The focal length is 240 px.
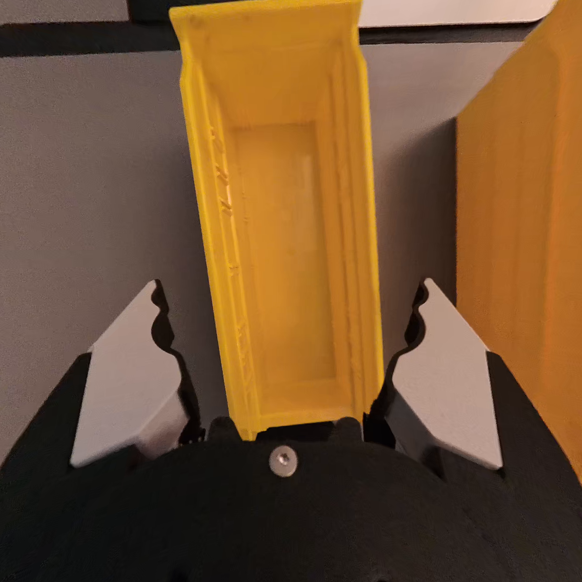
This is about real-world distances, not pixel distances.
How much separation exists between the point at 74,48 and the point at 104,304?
23.6 cm

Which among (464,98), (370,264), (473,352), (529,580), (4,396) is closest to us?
(529,580)

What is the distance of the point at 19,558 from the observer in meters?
0.042

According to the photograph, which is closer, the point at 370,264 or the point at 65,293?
the point at 370,264

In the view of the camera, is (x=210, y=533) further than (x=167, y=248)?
No

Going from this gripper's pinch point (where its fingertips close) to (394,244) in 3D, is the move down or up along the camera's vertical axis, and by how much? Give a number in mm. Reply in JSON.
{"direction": "up", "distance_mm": 34}

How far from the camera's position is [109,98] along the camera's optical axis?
0.746 feet

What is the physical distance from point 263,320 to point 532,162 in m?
0.243

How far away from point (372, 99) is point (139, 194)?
9.56 inches

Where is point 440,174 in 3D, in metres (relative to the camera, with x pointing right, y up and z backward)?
(0.149, 0.116, -0.244)

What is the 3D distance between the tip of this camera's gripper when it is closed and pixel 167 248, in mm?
159

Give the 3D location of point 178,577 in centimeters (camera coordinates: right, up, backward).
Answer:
(-1.7, -4.4, -3.8)

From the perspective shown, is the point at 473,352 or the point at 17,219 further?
the point at 17,219

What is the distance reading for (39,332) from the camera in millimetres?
255

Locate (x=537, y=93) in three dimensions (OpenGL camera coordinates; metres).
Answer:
(0.157, 0.126, -0.156)

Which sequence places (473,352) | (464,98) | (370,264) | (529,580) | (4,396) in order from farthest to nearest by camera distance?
(4,396) → (464,98) → (370,264) → (473,352) → (529,580)

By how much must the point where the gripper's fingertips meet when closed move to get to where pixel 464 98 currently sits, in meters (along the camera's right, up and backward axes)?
(0.168, 0.171, -0.082)

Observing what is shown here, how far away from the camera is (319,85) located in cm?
18.8

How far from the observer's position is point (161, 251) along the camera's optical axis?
24.8 centimetres

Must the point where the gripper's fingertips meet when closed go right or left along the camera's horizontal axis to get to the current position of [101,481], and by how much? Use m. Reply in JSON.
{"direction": "left", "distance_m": 0.039}

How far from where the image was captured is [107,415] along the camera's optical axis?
6.2 centimetres

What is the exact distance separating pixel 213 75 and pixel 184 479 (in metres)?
0.223

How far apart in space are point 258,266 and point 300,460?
0.699ft

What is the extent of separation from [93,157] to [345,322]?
11.15 inches

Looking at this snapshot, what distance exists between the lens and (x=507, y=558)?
4.1 cm

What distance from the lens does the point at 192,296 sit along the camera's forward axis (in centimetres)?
25.4

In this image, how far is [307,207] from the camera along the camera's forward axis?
0.245 meters
